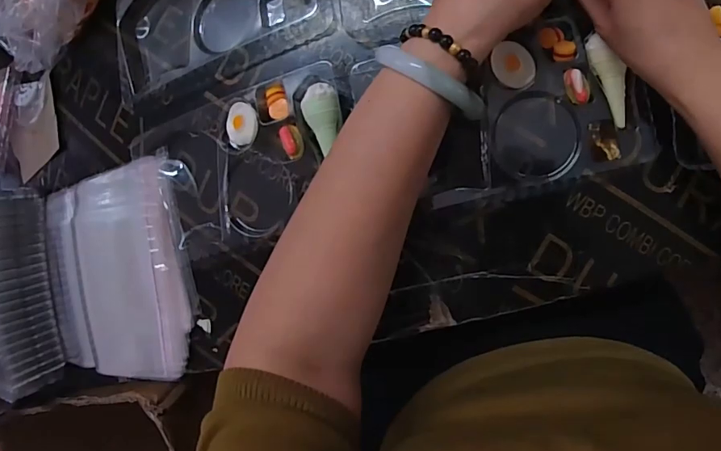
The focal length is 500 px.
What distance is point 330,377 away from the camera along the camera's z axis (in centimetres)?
26.9

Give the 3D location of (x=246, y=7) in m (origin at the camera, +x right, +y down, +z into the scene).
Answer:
(-0.107, -0.178, 0.385)

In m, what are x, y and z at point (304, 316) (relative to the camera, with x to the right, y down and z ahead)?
(-0.031, 0.047, 0.259)

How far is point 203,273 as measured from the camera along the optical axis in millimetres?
420

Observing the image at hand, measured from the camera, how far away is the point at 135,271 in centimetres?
42.1

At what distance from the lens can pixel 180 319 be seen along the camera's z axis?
42.6 centimetres

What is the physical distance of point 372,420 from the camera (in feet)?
1.547

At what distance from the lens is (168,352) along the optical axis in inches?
16.70

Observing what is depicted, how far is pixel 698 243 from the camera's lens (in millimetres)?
300

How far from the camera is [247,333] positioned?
0.904 feet

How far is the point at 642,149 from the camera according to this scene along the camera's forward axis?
1.009ft
